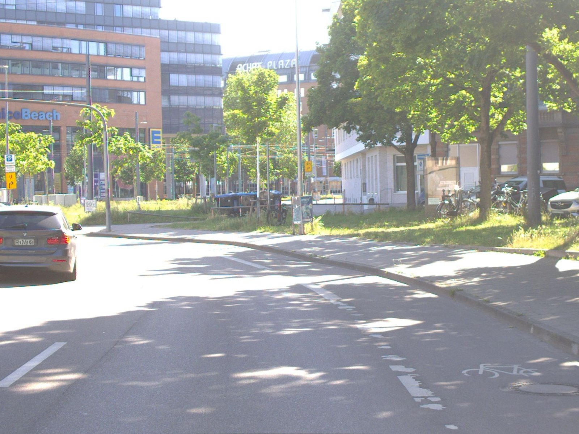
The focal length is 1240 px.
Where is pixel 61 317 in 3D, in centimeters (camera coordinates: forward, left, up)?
(1525, 281, -123)

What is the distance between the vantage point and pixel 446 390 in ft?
31.9

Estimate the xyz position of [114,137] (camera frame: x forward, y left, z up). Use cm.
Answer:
(6502, 921, 412)

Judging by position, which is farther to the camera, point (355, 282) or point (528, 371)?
point (355, 282)

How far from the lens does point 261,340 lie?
42.3ft

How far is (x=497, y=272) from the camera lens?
21.1 metres

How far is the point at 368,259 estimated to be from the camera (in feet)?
88.9

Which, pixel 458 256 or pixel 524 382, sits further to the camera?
pixel 458 256

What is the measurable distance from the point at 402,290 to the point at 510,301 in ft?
11.7

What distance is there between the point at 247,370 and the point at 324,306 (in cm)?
637

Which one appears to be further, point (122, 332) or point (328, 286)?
point (328, 286)

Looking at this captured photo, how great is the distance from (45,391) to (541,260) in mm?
14690

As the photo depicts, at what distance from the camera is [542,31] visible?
2305cm

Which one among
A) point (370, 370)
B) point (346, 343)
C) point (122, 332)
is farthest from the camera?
point (122, 332)

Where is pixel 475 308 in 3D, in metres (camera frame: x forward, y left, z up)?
(16.86, -2.53, -1.24)

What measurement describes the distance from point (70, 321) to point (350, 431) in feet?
24.3

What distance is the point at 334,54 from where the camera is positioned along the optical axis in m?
60.5

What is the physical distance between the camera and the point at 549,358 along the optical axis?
38.4 ft

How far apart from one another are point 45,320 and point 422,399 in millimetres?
6897

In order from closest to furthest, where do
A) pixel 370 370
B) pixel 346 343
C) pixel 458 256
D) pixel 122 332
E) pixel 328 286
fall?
pixel 370 370
pixel 346 343
pixel 122 332
pixel 328 286
pixel 458 256

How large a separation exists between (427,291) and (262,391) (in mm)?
10484

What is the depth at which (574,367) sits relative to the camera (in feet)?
36.1

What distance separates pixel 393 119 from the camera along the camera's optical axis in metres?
50.0
